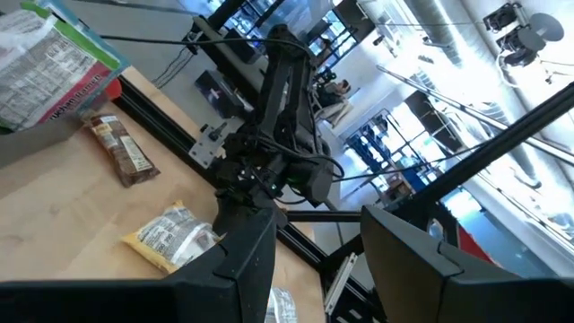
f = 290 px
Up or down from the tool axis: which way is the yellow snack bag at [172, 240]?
down
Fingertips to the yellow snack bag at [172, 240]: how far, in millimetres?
335
